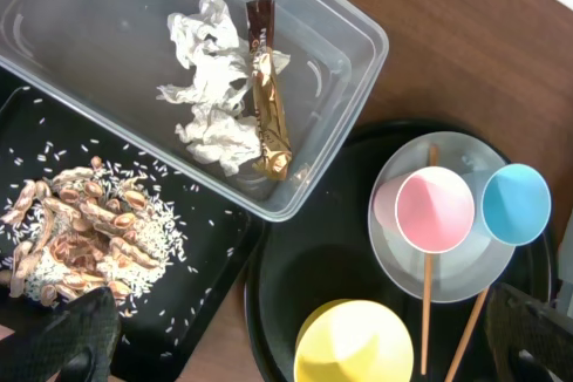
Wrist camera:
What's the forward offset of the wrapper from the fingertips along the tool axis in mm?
269 mm.
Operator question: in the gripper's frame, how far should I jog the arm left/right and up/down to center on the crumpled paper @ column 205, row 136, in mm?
92 mm to the left, then 52 mm down.
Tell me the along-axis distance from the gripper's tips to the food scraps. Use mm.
206 mm.
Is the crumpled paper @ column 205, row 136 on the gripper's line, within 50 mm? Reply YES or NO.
NO.
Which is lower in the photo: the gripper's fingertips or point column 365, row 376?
Point column 365, row 376.
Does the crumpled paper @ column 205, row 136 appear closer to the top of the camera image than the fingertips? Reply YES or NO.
YES.
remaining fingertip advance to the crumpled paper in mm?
255 mm.
